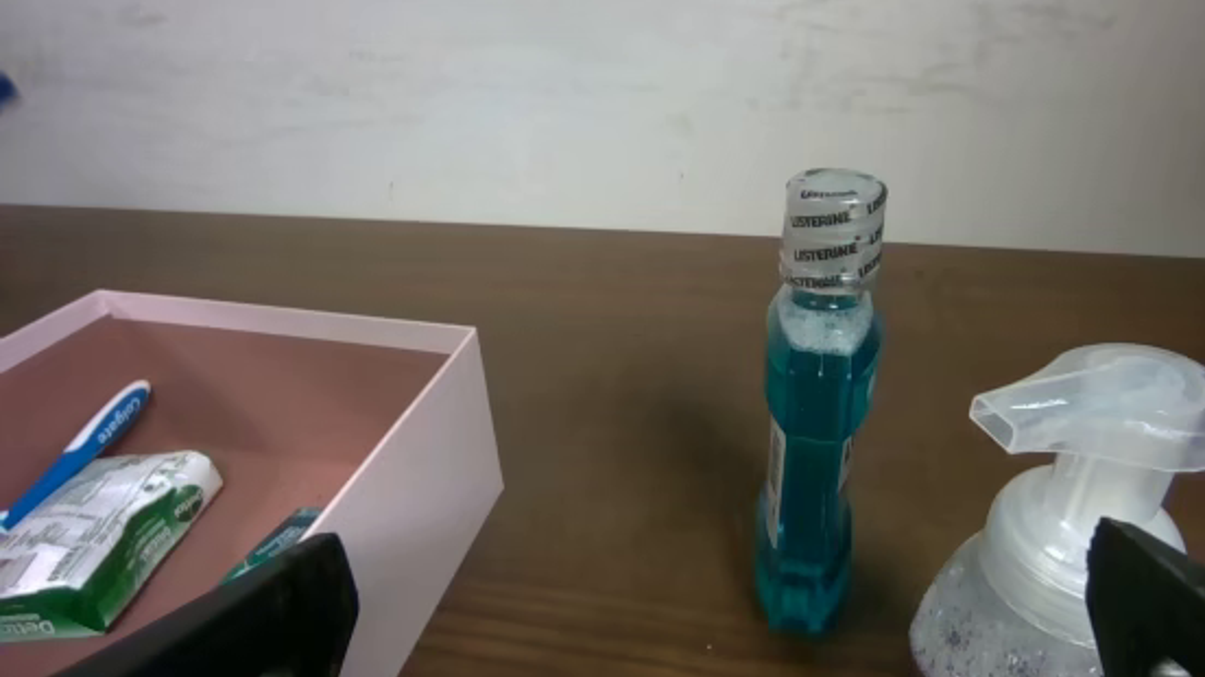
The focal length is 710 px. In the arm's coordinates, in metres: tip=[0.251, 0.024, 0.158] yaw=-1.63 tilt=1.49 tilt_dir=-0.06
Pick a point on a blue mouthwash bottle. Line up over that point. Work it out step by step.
Blue mouthwash bottle: pixel (821, 317)
Spot straight below the gripper: below the image
Error right in the image ≈ 0.040 m
Error up in the image ≈ 0.124 m
Image right, in the arm's axes = (cos(yaw), sin(yaw)) = (cos(-1.63), sin(-1.63)) = (-0.059, -0.998)
Image up, in the arm's axes = (-sin(yaw), cos(yaw)) = (0.998, -0.059)
Move = error right · image right + error up · image up = 0.040 · (-0.059, -0.998) + 0.124 · (0.998, -0.059) = (0.121, -0.047) m
New position = tip + move = (0.251, 0.024) + (0.121, -0.047) = (0.372, -0.023) m
Length of the move = √(0.121² + (-0.047)²) = 0.130 m
Lined up before moving (within 0.02 m)? 0.130 ≥ 0.02, so no
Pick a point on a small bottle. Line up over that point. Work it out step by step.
Small bottle: pixel (1123, 409)
Spot straight below the gripper: below the image
Error right in the image ≈ 0.084 m
Error up in the image ≈ 0.047 m
Image right, in the arm's axes = (cos(yaw), sin(yaw)) = (cos(-1.63), sin(-1.63)) = (-0.059, -0.998)
Image up, in the arm's axes = (-sin(yaw), cos(yaw)) = (0.998, -0.059)
Move = error right · image right + error up · image up = 0.084 · (-0.059, -0.998) + 0.047 · (0.998, -0.059) = (0.042, -0.087) m
New position = tip + move = (0.251, 0.024) + (0.042, -0.087) = (0.293, -0.063) m
Length of the move = √(0.042² + (-0.087)²) = 0.097 m
Lined up before moving (within 0.02 m)? 0.097 ≥ 0.02, so no
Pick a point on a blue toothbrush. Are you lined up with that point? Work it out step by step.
Blue toothbrush: pixel (114, 420)
Spot straight below the gripper: below the image
Error right in the image ≈ -0.274 m
Error up in the image ≈ 0.200 m
Image right, in the arm's axes = (cos(yaw), sin(yaw)) = (cos(-1.63), sin(-1.63)) = (-0.059, -0.998)
Image up, in the arm's axes = (-sin(yaw), cos(yaw)) = (0.998, -0.059)
Move = error right · image right + error up · image up = -0.274 · (-0.059, -0.998) + 0.200 · (0.998, -0.059) = (0.216, 0.262) m
New position = tip + move = (0.251, 0.024) + (0.216, 0.262) = (0.467, 0.286) m
Length of the move = √(0.216² + 0.262²) = 0.340 m
Lined up (within 0.02 m)? 0.340 ≥ 0.02, so no
